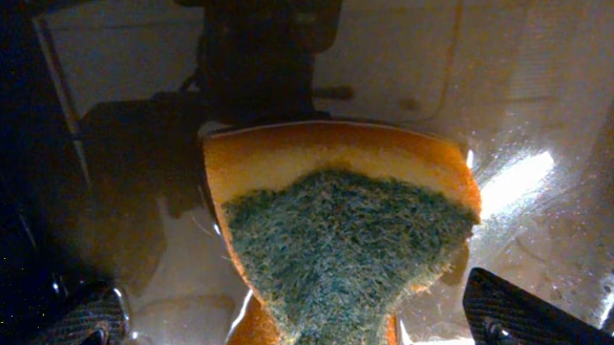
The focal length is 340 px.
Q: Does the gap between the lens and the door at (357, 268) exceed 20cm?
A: not in frame
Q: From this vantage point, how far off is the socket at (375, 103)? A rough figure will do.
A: can't see any socket
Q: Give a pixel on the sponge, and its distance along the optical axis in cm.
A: (351, 240), 7cm
